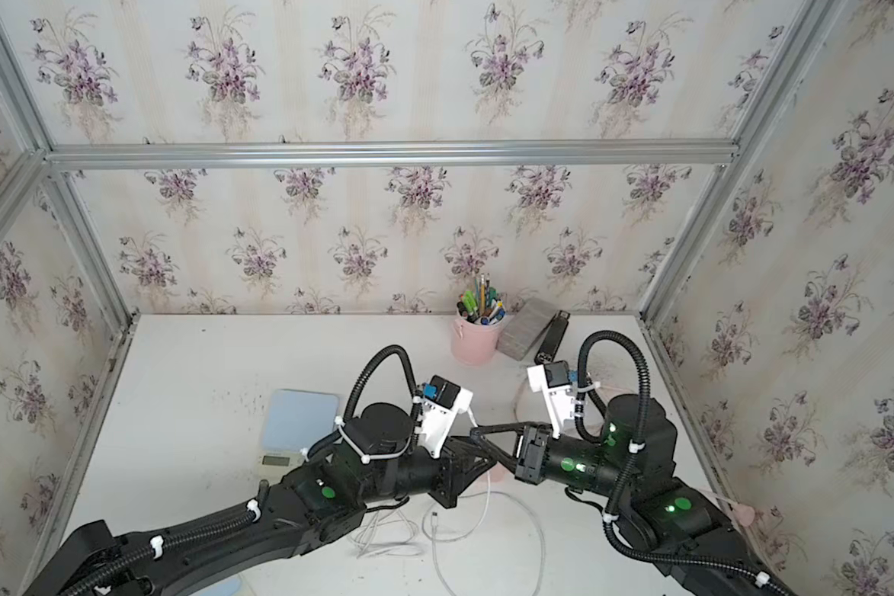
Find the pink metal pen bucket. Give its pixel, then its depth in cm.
(474, 344), 111.0 cm
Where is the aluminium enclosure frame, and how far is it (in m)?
(48, 161), 0.931 m
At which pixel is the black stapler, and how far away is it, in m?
(556, 328), 1.188 m
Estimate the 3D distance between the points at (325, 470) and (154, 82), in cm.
69.3
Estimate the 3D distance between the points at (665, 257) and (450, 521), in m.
0.729
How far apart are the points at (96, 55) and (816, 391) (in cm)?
121.0
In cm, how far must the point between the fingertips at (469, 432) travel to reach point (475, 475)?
5.6
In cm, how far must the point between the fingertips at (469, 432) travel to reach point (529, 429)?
8.4
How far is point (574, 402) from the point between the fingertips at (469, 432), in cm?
13.3
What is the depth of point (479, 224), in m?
1.105
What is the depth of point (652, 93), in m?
0.919
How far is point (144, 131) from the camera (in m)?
0.940
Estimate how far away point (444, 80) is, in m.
0.910
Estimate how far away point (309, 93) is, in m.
0.915
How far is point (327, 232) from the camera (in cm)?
111.4
